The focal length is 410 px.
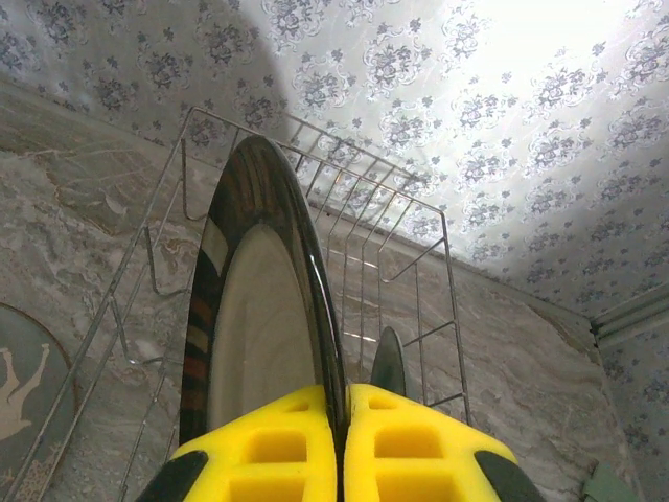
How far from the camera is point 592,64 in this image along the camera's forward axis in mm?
422

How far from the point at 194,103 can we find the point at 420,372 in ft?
1.45

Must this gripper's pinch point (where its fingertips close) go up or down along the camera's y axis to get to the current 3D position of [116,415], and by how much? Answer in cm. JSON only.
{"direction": "down", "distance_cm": 10.9}

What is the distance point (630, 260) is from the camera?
25.18 inches

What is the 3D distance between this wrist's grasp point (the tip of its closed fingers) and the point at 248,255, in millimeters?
132

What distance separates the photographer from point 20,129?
1.537 feet

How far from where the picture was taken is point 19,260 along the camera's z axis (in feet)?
1.28

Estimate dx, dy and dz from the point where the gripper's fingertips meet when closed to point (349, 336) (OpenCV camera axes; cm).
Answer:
(1.6, 6.9, 41.0)

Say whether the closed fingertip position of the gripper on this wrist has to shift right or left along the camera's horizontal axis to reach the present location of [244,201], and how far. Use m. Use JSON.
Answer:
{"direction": "left", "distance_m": 0.045}

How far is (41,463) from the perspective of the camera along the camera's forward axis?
304 mm

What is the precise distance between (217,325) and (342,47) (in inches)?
13.23

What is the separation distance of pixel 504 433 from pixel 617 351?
1.238ft

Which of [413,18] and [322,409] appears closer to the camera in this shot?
[322,409]

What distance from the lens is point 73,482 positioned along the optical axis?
320mm

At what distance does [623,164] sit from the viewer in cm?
50.9

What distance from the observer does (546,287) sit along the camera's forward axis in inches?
28.08

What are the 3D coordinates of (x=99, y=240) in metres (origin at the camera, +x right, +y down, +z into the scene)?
(-0.254, -0.012, 0.436)

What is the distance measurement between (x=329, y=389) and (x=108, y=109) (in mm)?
577

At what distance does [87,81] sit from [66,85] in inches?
1.27

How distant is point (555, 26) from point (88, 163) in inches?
20.90

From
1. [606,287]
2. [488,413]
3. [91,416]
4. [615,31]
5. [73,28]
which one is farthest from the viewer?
[606,287]

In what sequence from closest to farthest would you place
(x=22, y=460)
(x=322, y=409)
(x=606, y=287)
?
(x=322, y=409)
(x=22, y=460)
(x=606, y=287)

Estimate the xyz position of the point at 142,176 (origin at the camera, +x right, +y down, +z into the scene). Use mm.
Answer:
(-240, -93, 504)

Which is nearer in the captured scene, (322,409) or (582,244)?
(322,409)

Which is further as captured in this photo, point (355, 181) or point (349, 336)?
point (355, 181)

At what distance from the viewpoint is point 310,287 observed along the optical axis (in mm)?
88

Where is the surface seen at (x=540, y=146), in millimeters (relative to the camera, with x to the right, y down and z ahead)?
(255, -130, 504)
